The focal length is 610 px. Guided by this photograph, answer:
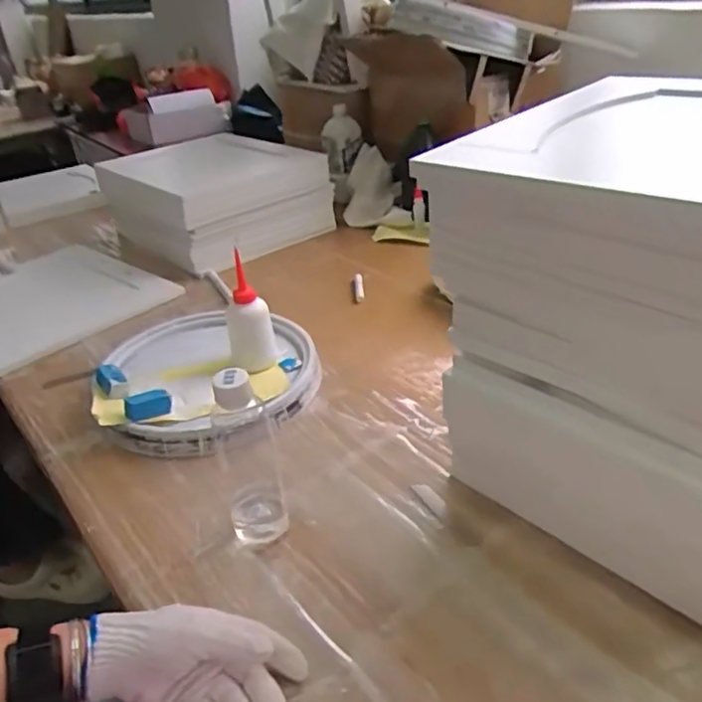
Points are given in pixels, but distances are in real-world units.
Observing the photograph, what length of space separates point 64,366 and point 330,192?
0.602 metres

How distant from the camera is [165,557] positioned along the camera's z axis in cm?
60.0

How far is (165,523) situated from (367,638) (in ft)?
0.794

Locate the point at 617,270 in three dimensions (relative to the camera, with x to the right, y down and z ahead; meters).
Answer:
(0.170, -0.051, 0.389)

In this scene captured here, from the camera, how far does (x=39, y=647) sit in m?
0.435

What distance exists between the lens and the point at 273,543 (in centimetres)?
60.4

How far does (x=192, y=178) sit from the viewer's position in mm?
1225

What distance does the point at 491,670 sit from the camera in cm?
47.8

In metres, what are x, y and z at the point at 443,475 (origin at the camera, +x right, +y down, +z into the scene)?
(0.103, 0.138, 0.674)

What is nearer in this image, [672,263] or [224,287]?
[672,263]

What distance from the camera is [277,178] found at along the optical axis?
1255 mm

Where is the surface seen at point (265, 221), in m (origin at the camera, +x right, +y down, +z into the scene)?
(-0.172, -0.263, 1.237)

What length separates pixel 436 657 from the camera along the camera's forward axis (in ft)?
1.615

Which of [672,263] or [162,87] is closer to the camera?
[672,263]

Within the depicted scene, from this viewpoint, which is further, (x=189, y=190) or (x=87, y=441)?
(x=189, y=190)

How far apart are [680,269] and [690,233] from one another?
2.9 cm

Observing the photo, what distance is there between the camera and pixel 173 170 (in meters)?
1.245

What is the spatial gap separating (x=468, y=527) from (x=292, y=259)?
29.27 inches

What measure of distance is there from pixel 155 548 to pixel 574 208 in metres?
0.496

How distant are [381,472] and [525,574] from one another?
0.624 feet

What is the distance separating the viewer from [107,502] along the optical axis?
0.644 m

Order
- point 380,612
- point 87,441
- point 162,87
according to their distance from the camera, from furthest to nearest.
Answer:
point 162,87 → point 87,441 → point 380,612

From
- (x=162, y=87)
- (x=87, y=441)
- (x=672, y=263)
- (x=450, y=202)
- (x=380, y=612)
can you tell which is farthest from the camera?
(x=162, y=87)
